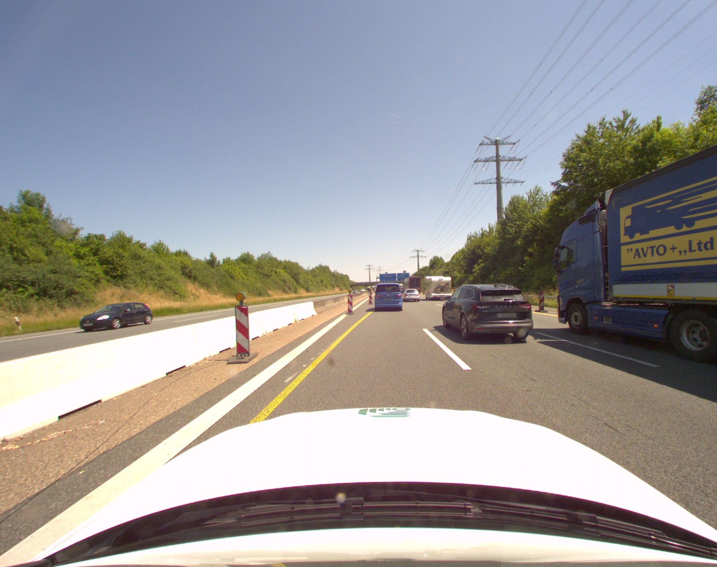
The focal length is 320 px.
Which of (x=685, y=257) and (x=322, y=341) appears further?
(x=322, y=341)

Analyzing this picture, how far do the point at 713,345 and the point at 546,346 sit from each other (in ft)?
9.61

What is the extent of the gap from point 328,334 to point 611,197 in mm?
9251

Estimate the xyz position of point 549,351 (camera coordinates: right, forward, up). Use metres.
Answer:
(4.42, 7.14, -1.55)

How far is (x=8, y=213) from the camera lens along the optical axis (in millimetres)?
37032

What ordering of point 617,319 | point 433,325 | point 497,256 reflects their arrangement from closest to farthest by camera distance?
point 617,319, point 433,325, point 497,256

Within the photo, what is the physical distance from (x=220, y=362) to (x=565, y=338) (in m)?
9.05

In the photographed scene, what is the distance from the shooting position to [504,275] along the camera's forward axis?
43503 mm

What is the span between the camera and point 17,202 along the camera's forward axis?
37.8m

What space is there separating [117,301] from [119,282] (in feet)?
11.8

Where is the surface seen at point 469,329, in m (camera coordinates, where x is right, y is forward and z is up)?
(3.10, 8.74, -1.27)

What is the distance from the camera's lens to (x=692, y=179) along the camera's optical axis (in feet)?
19.2

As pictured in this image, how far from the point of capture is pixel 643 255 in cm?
706

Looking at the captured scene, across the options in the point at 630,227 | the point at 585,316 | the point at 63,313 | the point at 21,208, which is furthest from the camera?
the point at 21,208

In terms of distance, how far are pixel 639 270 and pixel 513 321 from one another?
3.04 metres

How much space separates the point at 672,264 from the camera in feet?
20.7

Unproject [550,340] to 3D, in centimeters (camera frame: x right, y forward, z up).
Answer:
(538, 864, -156)

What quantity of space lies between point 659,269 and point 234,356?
9510 millimetres

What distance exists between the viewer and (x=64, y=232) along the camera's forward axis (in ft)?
134

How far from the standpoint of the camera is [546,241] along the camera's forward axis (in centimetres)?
3598

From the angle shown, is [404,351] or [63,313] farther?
[63,313]

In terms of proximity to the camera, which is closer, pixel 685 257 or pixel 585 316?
pixel 685 257

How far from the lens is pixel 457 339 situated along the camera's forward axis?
357 inches
